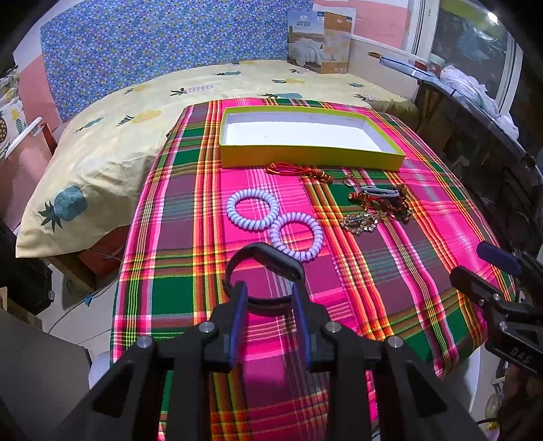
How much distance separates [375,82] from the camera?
106.0cm

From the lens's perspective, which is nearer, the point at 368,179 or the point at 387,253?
the point at 387,253

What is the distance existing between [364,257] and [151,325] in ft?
0.657

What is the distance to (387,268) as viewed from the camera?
18.1 cm

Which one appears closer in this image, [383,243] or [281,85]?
[383,243]

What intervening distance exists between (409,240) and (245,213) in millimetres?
192

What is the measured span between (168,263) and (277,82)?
1.007 meters

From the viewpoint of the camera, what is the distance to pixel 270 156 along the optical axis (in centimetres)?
24.9

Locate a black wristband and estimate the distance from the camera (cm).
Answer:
(264,268), 17.8 cm

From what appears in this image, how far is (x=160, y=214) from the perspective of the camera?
0.205 metres

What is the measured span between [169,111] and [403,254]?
757 mm

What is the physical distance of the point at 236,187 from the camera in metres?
0.235

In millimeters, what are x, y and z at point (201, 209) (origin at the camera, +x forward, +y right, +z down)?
(213, -72, -25)

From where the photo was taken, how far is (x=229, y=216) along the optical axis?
0.663 ft

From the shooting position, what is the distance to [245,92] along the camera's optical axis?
0.683 meters

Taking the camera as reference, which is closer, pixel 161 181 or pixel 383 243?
pixel 383 243

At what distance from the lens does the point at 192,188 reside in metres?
0.230

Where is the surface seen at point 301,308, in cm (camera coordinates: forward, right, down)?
(9.5, 1.6, 3.6)
